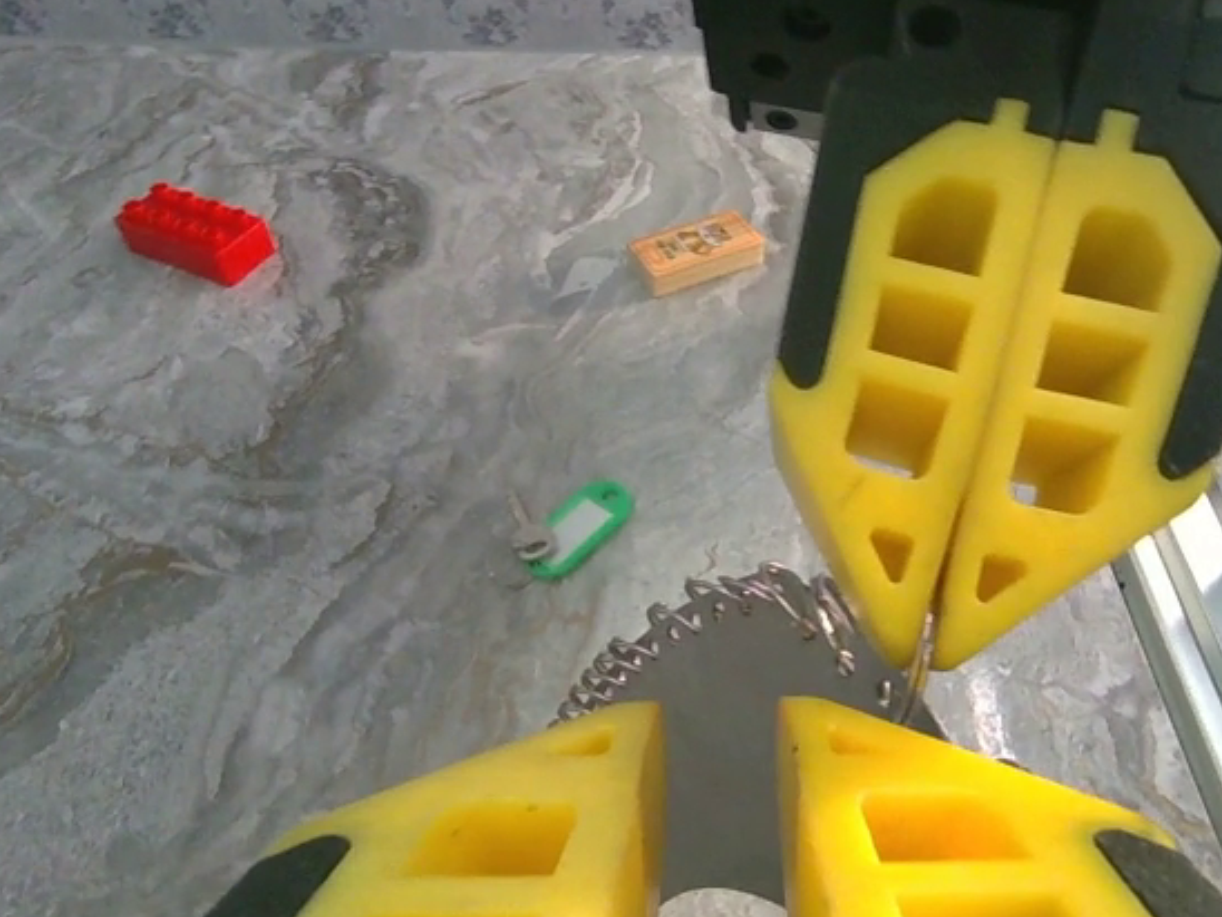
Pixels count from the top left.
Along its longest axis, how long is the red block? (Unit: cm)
6.8

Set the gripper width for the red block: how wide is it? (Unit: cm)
3.3

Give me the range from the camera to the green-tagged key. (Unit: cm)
32.8

